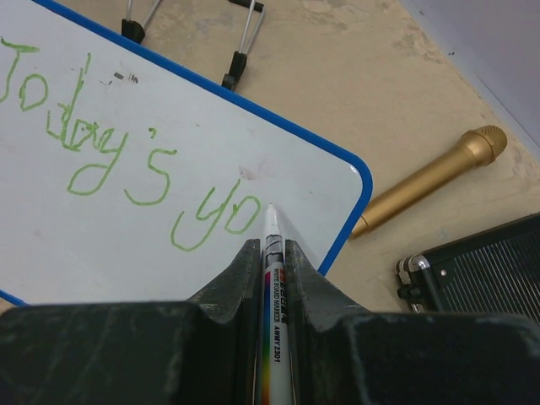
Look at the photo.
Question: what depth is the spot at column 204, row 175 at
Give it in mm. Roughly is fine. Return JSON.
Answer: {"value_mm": 207}

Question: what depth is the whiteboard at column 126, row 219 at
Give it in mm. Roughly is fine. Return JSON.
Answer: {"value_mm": 219}

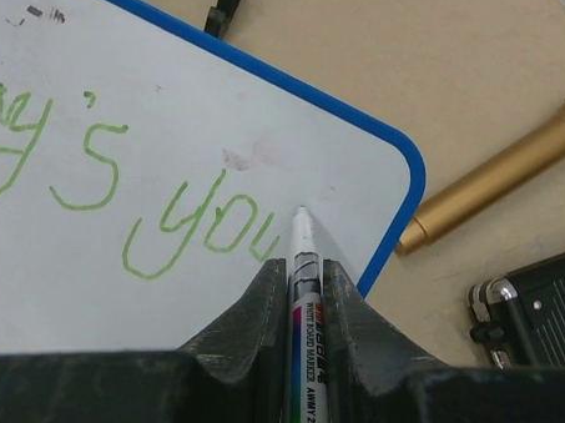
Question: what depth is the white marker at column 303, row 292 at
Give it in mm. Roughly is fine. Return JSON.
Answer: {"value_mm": 131}

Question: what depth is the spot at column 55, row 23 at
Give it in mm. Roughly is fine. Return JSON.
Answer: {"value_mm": 199}

